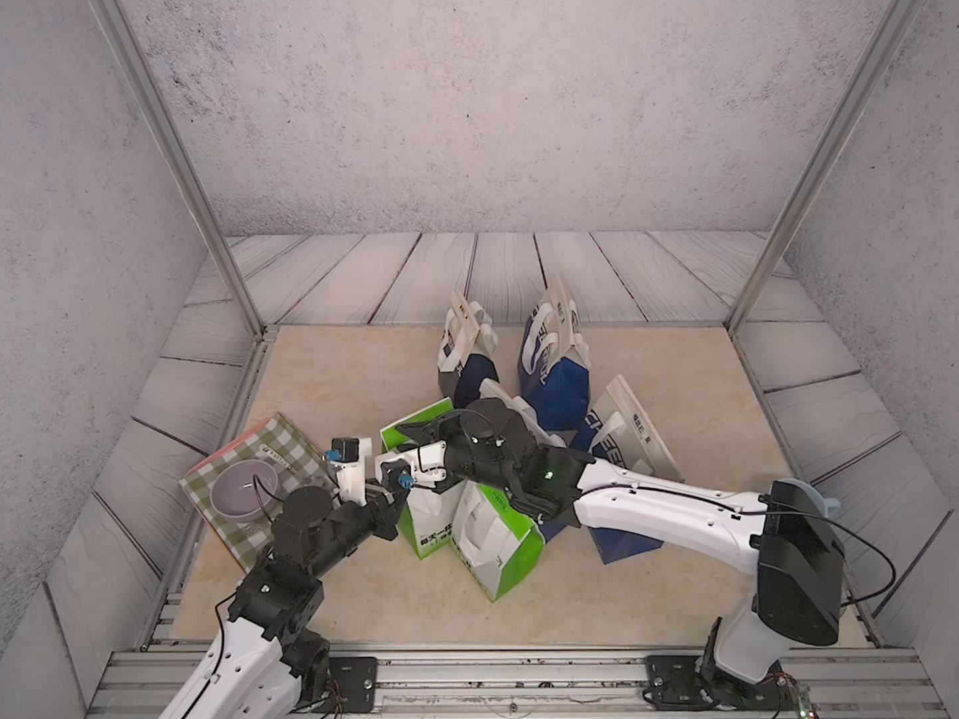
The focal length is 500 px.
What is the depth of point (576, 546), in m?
0.885
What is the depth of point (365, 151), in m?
0.943
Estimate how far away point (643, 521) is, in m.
0.507
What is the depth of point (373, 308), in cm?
123.2
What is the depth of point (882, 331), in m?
0.833
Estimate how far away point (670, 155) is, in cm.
95.2
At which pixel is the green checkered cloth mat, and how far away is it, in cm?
(272, 441), 102.3 cm
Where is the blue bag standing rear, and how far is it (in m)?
(555, 381), 0.947 m
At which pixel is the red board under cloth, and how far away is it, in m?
(273, 417), 1.053 m
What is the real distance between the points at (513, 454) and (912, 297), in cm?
69.0
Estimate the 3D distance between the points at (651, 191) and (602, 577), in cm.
73.7
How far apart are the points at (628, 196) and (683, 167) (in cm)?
11.0
